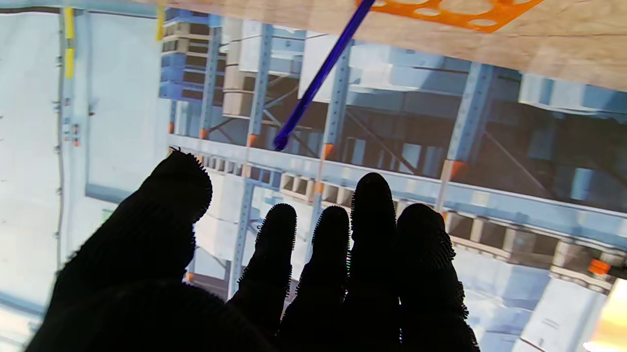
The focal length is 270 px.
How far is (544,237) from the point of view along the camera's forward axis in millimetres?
469

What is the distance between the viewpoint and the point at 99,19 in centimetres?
53.6

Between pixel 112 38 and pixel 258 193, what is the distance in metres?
0.435

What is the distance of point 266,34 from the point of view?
0.491m

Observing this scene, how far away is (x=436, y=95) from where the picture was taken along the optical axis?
464 mm

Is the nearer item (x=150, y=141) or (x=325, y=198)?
(x=325, y=198)

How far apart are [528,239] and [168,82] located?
2.412ft

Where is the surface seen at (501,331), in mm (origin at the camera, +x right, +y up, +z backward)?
(381, -285, -517)

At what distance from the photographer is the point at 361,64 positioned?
475mm

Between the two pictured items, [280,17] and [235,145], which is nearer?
[280,17]

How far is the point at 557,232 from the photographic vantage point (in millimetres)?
465

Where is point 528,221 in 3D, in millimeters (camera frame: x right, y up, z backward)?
(392, -64, -469)

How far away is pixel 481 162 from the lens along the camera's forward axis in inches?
18.40

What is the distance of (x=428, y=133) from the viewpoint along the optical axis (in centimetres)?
47.3

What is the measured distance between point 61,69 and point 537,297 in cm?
105.9

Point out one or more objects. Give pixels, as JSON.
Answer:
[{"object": "thin blue rod", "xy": [318, 77]}]

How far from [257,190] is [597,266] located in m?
0.627
